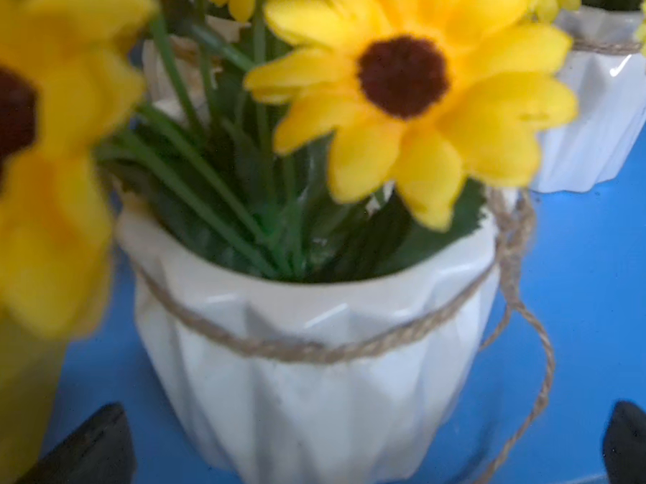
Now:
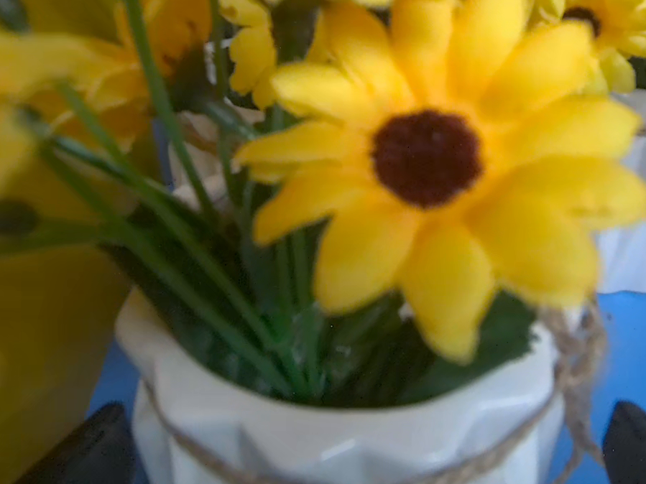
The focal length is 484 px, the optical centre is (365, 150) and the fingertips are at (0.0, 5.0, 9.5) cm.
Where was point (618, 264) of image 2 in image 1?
[560, 165]
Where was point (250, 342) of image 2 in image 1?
[243, 238]
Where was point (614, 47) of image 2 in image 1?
out of view
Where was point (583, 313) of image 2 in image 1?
[517, 198]
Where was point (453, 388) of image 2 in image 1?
[418, 261]
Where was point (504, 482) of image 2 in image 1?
[456, 330]
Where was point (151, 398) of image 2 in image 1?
[156, 291]
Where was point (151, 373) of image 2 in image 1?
[157, 269]
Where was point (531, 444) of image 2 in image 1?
[476, 301]
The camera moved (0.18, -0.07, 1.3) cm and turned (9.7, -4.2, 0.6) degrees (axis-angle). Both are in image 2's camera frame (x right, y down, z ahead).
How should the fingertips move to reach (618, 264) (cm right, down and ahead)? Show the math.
In image 1: (560, 165)
Lens distortion: small, but non-square pixels can throw off triangulation
Depth by eye ≈ 18.2 cm
Right of the camera ≈ 9.5 cm
Down from the camera ≈ 4.0 cm
Offset = (right, down, depth) - fingertips = (9.5, 4.0, 18.2) - (0.0, 5.0, 9.5) = (9.5, -1.0, 8.7) cm
Would the fingertips close on that exact spot? no
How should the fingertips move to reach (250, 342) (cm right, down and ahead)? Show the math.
In image 1: (243, 238)
Lens distortion: small, but non-square pixels can throw off triangulation
Depth by eye ≈ 8.2 cm
Right of the camera ≈ -1.9 cm
Down from the camera ≈ 3.1 cm
Offset = (right, down, depth) - fingertips = (-1.9, 3.1, 8.2) - (0.0, 5.0, 9.5) = (-1.9, -1.9, -1.3) cm
Would the fingertips close on that exact spot? no
